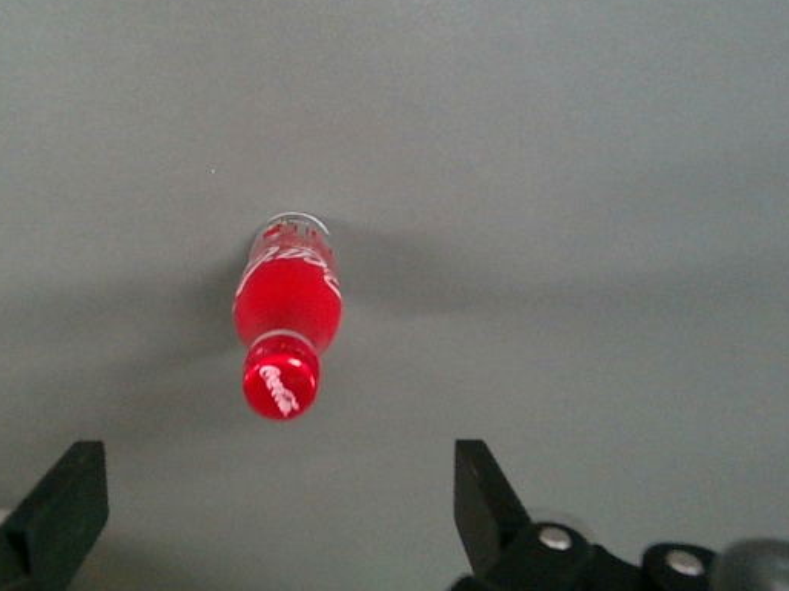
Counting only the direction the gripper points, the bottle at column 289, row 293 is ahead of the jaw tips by 0.099 meters.
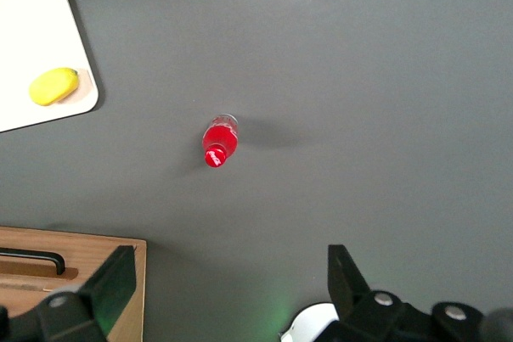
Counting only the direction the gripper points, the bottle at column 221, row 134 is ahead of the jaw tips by 0.323 meters.
